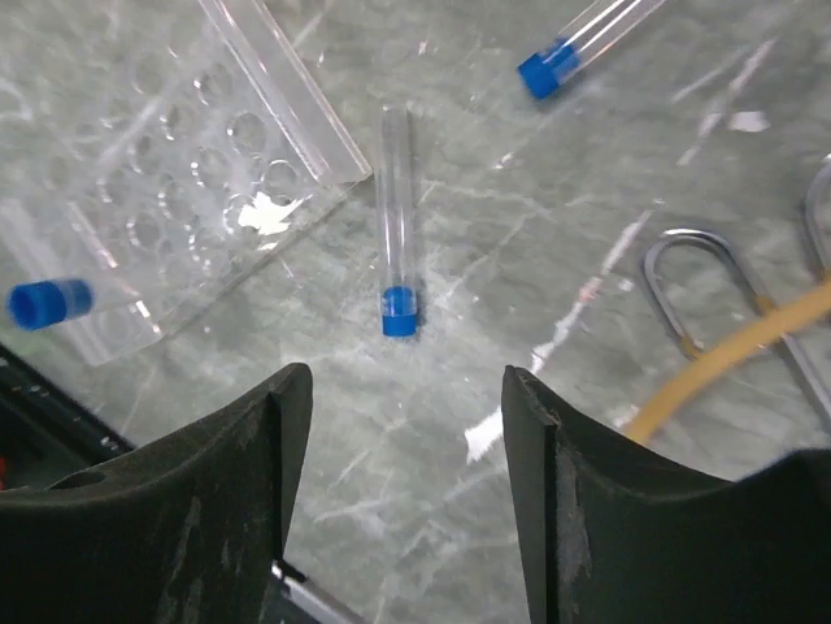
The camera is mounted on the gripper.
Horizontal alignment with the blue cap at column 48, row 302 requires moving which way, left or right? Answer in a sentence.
Aligning the TCP with the blue cap at column 48, row 302 requires a shift to the left.
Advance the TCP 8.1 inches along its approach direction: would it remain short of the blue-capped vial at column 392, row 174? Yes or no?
no
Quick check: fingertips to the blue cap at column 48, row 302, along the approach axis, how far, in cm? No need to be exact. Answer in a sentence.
The remaining forward travel before the fingers are even with the blue cap at column 48, row 302 is 2 centimeters.
